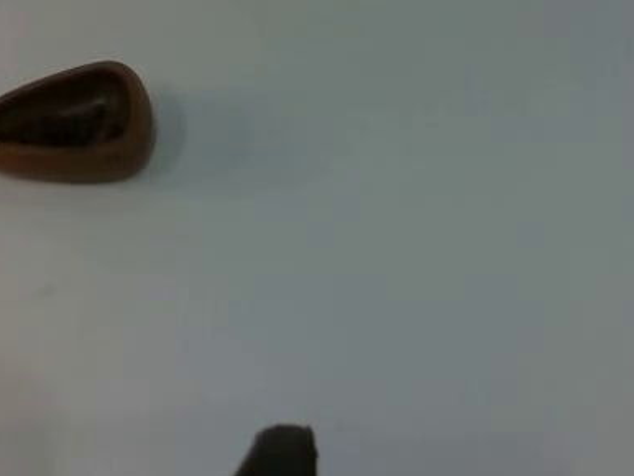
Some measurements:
Euclidean distance point (81, 345) to the cup at (66, 123) - 14.4 centimeters
point (81, 345) distance from lens - 46.7 centimeters
camera depth of the cup at (66, 123) - 55.3 centimeters
Distance (point (225, 125), point (501, 114)) - 15.2 centimeters
far object point (501, 114) vs point (309, 357) - point (501, 114)
nearest to cam (point (225, 125)|point (546, 363)) - point (546, 363)
distance from point (309, 357) to point (546, 363) - 10.5 centimeters
